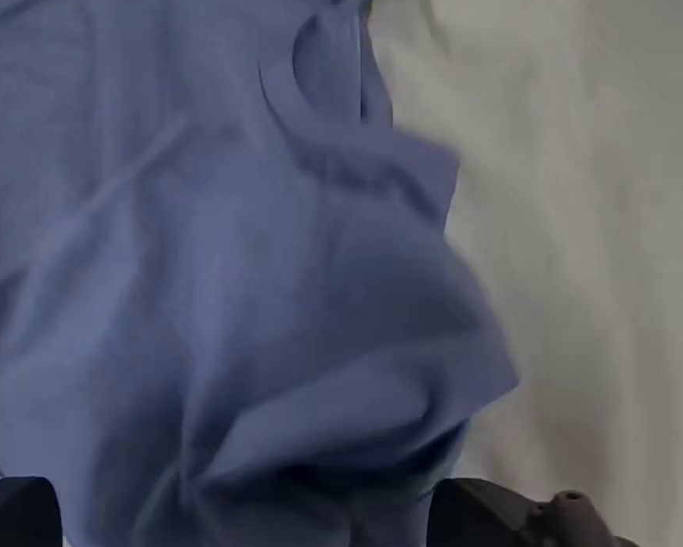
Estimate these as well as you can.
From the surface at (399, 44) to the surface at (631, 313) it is 18.1 cm.
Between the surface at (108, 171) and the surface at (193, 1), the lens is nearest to the surface at (108, 171).
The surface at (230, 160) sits 22.0 cm from the camera.
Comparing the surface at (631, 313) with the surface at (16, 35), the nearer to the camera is the surface at (631, 313).
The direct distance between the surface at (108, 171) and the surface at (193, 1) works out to 13.6 cm.
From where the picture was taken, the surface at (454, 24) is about 23.8 cm away.
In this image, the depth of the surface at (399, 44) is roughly 23.3 cm.
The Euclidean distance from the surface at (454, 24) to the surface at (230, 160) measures 15.7 cm.
